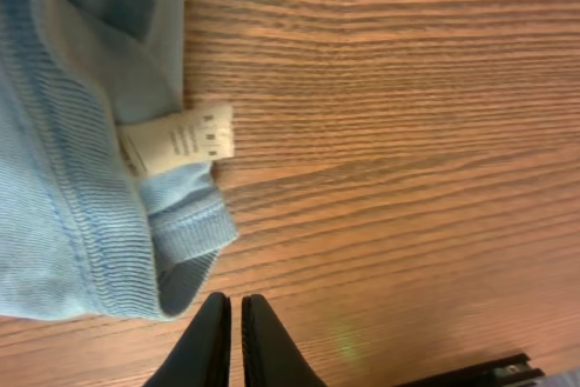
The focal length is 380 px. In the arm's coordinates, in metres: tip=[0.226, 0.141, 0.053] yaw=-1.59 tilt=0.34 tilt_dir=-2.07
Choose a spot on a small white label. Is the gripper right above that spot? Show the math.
Small white label: pixel (176, 140)
Where the gripper would land: (191, 193)
Gap right in the picture ~ -0.003 m
Gap up in the picture ~ 0.021 m
Picture right, in the arm's axes = (cos(yaw), sin(yaw)) = (cos(-1.59), sin(-1.59)) = (-0.019, -1.000)
Picture up, in the arm's axes = (-sin(yaw), cos(yaw)) = (1.000, -0.019)
Move = gap right * picture right + gap up * picture up = -0.003 * (-0.019, -1.000) + 0.021 * (1.000, -0.019) = (0.021, 0.003) m
New position = tip + move = (0.226, 0.141) + (0.021, 0.003) = (0.247, 0.144) m
Distance to move = sqrt(0.021**2 + 0.003**2) = 0.021 m
Lined up (within 0.02 m)? 0.021 >= 0.02, so no
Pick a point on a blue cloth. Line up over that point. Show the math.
Blue cloth: pixel (22, 53)
Where the gripper would land: (191, 193)
Gap right in the picture ~ -0.041 m
Gap up in the picture ~ 0.053 m
Picture right, in the arm's axes = (cos(yaw), sin(yaw)) = (cos(-1.59), sin(-1.59)) = (-0.019, -1.000)
Picture up, in the arm's axes = (-sin(yaw), cos(yaw)) = (1.000, -0.019)
Move = gap right * picture right + gap up * picture up = -0.041 * (-0.019, -1.000) + 0.053 * (1.000, -0.019) = (0.054, 0.040) m
New position = tip + move = (0.226, 0.141) + (0.054, 0.040) = (0.280, 0.181) m
Distance to move = sqrt(0.054**2 + 0.040**2) = 0.067 m
Lined up already (within 0.02 m)? 0.067 >= 0.02, so no
